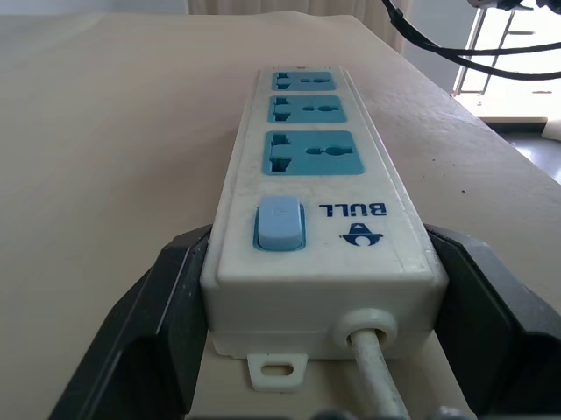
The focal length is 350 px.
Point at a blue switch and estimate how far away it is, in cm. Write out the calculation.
Position in the image: (279, 216)
Opposite edges: (257, 223), (302, 223)
Size in the image = 302 - 257 = 45 px
Actual size: about 1.1 cm
Depth = focal length * actual size / size in the image = 350 * 1.1 / 45 = 8.6 cm
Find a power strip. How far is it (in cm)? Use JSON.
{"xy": [322, 255], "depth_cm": 8.1}
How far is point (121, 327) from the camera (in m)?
0.061
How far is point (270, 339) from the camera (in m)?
0.084
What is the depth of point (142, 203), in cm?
15.0
